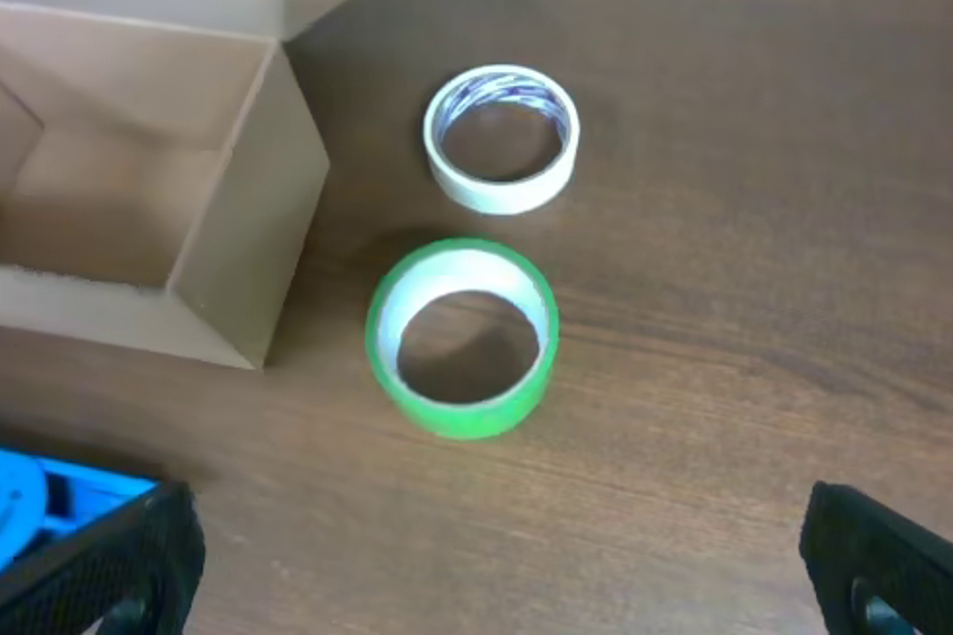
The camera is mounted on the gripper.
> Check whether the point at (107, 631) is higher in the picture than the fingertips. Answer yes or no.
No
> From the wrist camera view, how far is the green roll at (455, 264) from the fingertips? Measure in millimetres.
About 228 millimetres
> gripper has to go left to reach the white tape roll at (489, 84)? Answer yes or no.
Yes
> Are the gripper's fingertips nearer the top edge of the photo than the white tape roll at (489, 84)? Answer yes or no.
No
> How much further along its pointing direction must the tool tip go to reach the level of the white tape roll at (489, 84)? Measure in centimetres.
About 33.9 centimetres
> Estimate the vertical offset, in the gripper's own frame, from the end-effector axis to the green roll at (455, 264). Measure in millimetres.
53 millimetres down
